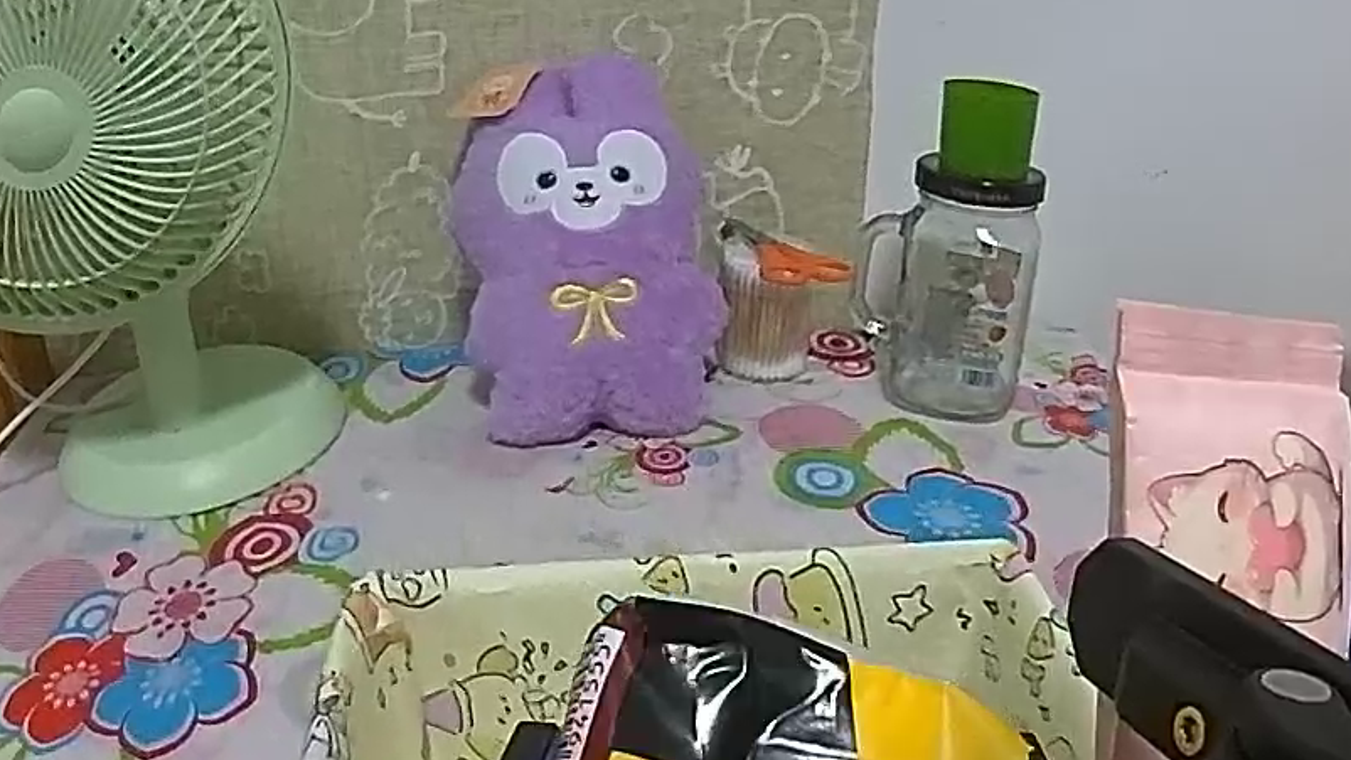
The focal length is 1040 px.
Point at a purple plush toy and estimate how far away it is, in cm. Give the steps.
Location: (573, 213)
Opposite edges: (475, 266), (694, 238)
Size in pixels = √((694 − 475)² + (266 − 238)²) = 221 px
Real size ≈ 11.9 cm
Depth = focal length × real size ÷ size in pixels = 1040 × 11.9 ÷ 221 = 56.0 cm
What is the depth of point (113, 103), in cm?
33.5
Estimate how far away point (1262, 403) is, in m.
0.134
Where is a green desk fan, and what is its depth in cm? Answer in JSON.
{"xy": [68, 53], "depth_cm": 31.6}
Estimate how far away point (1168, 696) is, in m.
0.101
